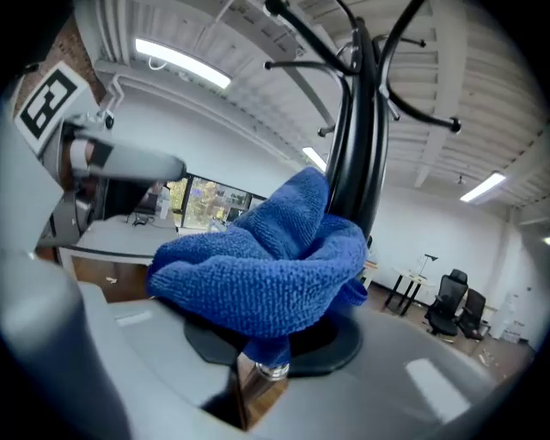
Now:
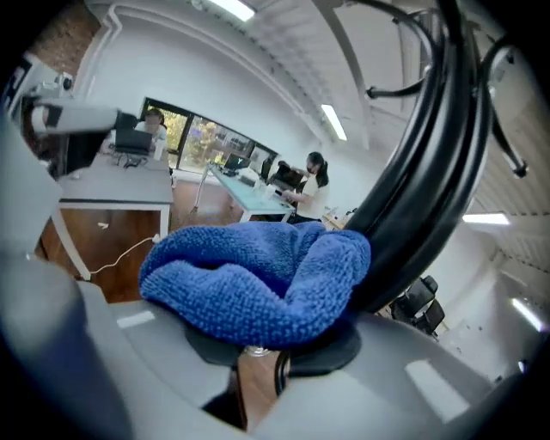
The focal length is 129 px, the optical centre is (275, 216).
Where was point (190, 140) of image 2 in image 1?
[192, 199]
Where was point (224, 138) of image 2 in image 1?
[223, 195]
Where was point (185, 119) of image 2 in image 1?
[185, 180]
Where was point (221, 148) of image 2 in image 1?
[221, 204]
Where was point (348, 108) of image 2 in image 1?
[326, 145]
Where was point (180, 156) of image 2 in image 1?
[184, 215]
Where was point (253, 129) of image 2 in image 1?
[247, 182]
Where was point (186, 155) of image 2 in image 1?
[189, 214]
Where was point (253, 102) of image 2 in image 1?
[243, 159]
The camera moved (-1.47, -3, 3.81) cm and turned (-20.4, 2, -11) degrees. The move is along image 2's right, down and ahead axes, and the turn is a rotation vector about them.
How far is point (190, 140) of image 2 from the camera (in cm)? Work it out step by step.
In image 1: (192, 199)
Lens distortion: too large to triangulate
Depth by eye ~ 224.1 cm
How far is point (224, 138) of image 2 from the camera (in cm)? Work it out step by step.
In image 1: (223, 195)
Lens distortion: too large to triangulate
Depth by eye ~ 264.6 cm
